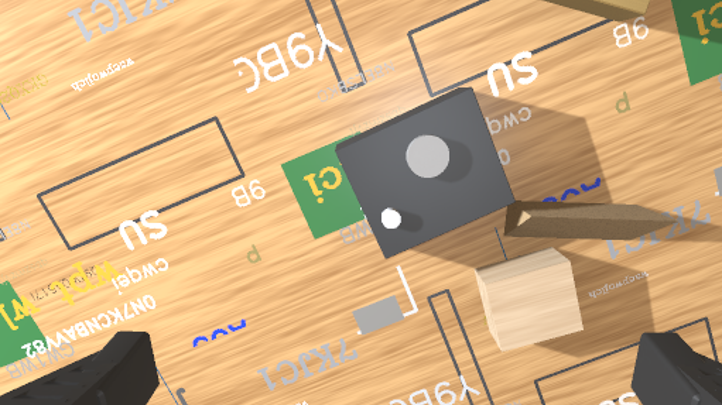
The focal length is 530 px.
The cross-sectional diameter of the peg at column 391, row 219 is 11 mm.
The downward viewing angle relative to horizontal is 78°.
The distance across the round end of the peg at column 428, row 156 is 24 mm.
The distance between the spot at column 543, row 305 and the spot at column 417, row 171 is 124 mm.
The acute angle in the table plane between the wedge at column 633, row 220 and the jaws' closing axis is 3°.
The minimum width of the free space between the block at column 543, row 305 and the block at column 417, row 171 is 45 mm.
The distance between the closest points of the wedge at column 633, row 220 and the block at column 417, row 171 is 10 mm.
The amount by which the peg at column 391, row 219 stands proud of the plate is 7 mm.
